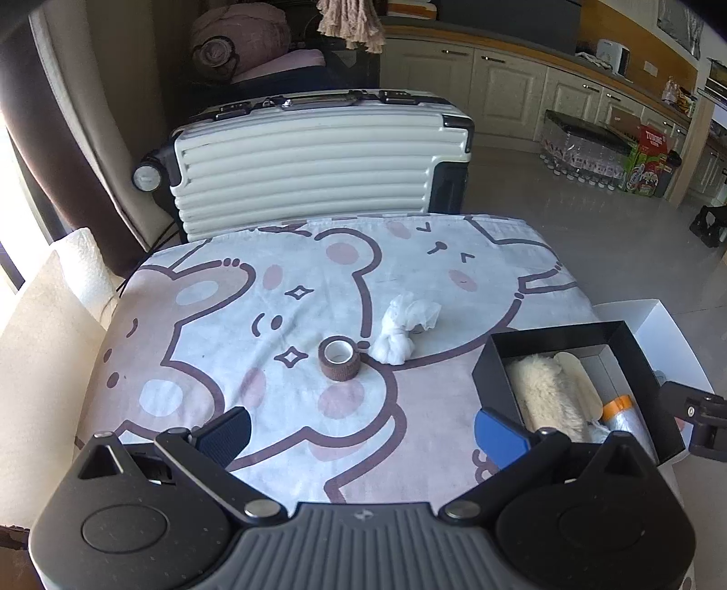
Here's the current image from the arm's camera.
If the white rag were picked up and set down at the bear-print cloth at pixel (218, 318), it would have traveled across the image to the left.
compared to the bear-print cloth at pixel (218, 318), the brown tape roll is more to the right in this shot.
